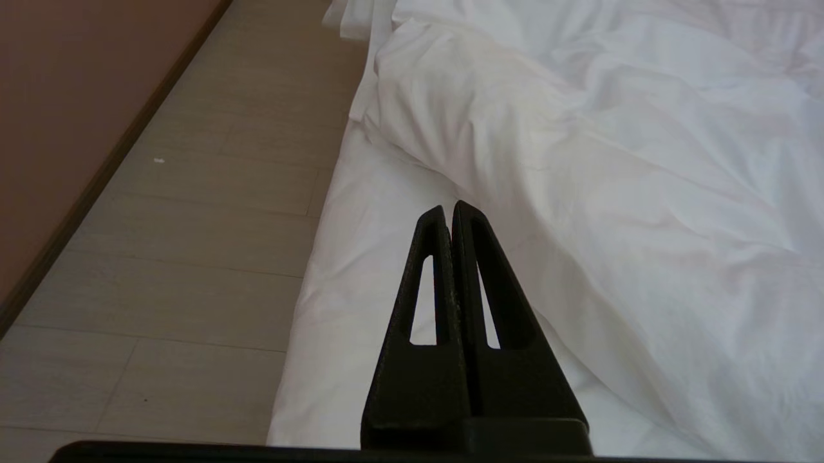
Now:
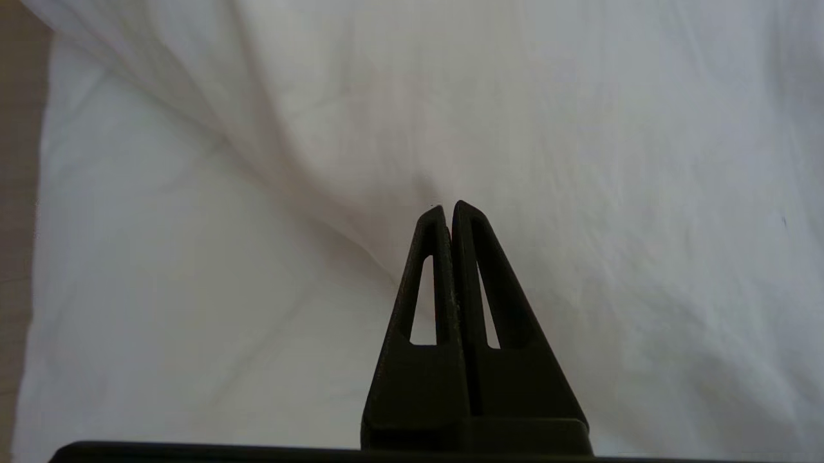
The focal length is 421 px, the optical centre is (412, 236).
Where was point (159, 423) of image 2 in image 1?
out of view
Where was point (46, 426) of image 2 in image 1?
out of view
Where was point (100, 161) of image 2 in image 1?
[355, 317]
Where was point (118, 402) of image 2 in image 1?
out of view
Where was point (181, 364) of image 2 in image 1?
out of view
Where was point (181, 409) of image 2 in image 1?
out of view
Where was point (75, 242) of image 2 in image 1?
[334, 368]
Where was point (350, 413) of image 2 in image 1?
out of view
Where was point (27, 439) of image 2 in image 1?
out of view
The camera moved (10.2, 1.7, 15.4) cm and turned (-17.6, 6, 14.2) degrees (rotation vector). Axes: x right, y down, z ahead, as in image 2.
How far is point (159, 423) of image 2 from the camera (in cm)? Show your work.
Same point in image 1: out of view, so can't triangulate
Depth by eye ≈ 20.7 cm
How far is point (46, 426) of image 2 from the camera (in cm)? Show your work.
Same point in image 1: out of view, so can't triangulate
Depth by eye ≈ 21.6 cm
